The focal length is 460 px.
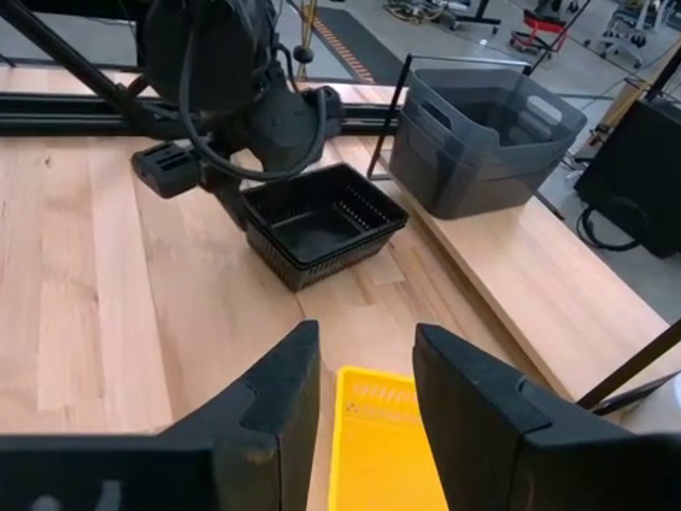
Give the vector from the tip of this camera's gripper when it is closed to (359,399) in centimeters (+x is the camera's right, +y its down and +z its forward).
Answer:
(0.8, 9.8, 26.6)

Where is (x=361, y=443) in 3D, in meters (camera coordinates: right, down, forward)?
(0.017, 0.153, 0.375)

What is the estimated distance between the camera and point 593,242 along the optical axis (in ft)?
7.307

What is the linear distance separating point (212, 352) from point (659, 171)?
245.1 centimetres

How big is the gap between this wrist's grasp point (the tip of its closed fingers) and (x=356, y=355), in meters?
0.346

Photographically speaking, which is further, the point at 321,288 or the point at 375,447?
the point at 321,288

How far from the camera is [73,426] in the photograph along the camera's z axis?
0.336 meters

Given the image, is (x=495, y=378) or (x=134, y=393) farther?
(x=134, y=393)

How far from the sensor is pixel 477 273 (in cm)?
51.3

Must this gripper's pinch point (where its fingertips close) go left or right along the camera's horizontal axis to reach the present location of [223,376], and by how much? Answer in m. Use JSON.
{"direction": "left", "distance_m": 0.109}

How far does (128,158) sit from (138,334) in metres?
0.276

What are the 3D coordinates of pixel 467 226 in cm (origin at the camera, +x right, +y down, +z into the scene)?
(15.7, -3.6, 57.4)

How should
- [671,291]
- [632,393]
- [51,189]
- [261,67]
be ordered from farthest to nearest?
[671,291]
[51,189]
[632,393]
[261,67]

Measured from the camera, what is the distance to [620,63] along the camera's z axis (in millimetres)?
4131

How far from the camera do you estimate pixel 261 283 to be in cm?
48.3

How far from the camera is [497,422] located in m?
0.066

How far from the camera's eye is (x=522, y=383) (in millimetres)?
73

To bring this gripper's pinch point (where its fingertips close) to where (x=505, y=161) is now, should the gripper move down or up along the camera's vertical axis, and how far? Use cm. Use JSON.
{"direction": "up", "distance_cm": 12.6}

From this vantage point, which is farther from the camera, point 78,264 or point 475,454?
point 78,264

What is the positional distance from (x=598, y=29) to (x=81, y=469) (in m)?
5.572

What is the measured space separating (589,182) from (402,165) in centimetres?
224.3

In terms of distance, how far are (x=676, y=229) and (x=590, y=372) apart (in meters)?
2.191

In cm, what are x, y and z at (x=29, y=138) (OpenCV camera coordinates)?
(-38.7, -14.6, 55.9)

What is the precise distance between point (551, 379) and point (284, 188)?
0.334 meters

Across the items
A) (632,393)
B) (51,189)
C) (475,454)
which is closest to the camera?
(475,454)

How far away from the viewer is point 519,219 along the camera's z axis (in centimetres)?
61.7

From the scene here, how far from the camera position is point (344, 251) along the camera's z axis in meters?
0.475
